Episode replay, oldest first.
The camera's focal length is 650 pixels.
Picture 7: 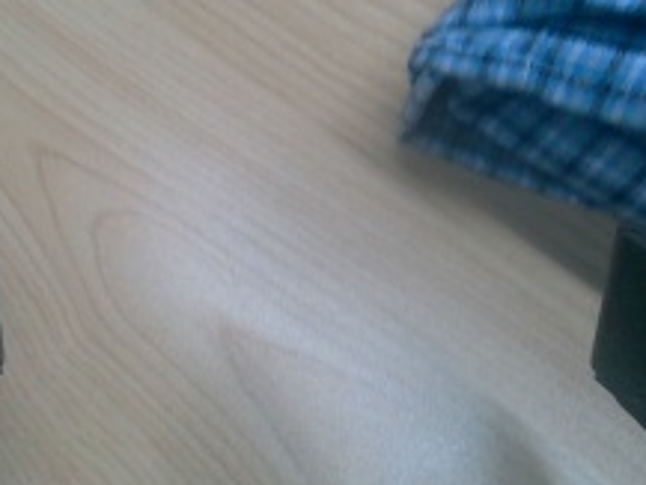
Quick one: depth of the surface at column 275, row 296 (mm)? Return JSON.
{"result_mm": 138}

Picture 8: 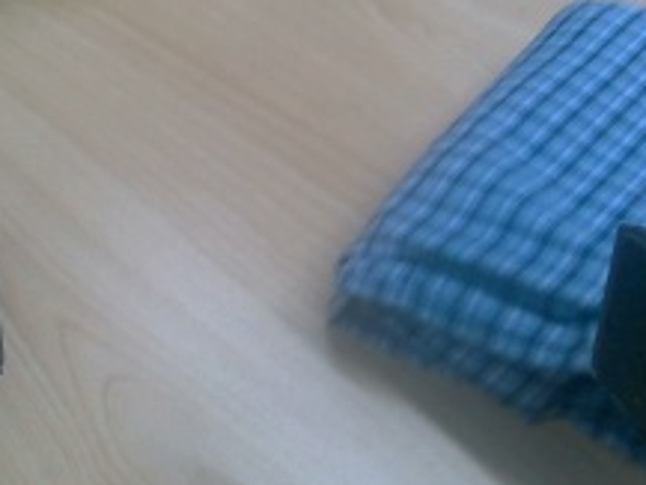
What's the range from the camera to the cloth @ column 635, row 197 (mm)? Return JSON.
{"result_mm": 215}

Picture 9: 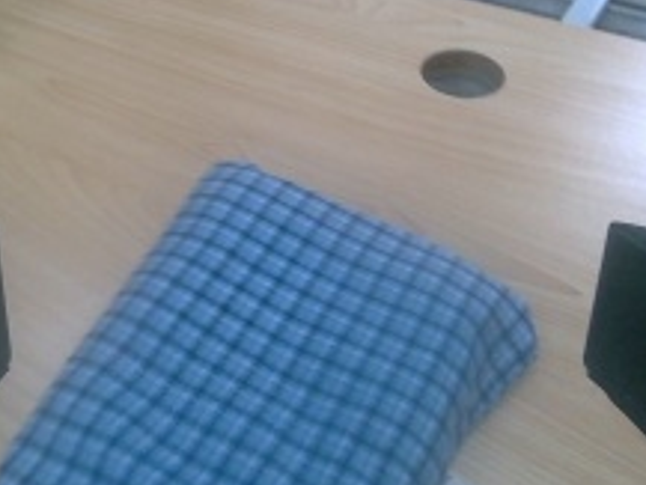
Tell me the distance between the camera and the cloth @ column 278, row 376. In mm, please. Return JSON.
{"result_mm": 233}

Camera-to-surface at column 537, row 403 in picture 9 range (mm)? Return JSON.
{"result_mm": 269}

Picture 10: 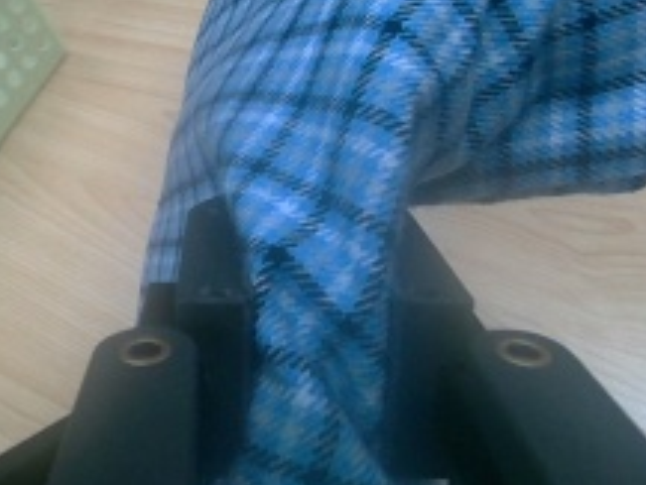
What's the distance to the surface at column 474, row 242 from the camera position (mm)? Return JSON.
{"result_mm": 275}

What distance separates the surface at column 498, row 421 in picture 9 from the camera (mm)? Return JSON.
{"result_mm": 263}

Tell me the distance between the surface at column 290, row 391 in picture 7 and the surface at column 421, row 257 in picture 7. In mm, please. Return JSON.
{"result_mm": 41}

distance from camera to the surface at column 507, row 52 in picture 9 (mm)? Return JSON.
{"result_mm": 425}

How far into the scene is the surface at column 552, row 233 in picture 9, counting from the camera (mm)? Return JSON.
{"result_mm": 326}

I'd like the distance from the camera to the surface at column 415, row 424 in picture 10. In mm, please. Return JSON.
{"result_mm": 82}

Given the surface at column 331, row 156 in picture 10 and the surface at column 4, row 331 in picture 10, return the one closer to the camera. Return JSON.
{"result": "surface at column 331, row 156 in picture 10"}

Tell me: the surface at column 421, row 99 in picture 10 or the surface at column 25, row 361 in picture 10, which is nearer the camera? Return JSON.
{"result": "surface at column 421, row 99 in picture 10"}

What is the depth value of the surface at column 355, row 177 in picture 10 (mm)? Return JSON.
{"result_mm": 81}

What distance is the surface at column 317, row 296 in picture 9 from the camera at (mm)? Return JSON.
{"result_mm": 253}

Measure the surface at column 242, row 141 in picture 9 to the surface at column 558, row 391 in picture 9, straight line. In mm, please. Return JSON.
{"result_mm": 201}

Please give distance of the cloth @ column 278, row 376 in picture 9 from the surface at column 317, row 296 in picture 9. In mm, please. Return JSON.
{"result_mm": 37}

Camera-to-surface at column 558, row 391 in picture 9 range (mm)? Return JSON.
{"result_mm": 272}

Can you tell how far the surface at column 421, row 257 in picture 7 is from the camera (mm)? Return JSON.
{"result_mm": 144}

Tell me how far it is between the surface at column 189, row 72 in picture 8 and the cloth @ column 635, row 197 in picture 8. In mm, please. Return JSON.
{"result_mm": 197}

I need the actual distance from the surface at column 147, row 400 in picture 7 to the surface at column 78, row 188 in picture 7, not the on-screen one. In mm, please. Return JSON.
{"result_mm": 57}

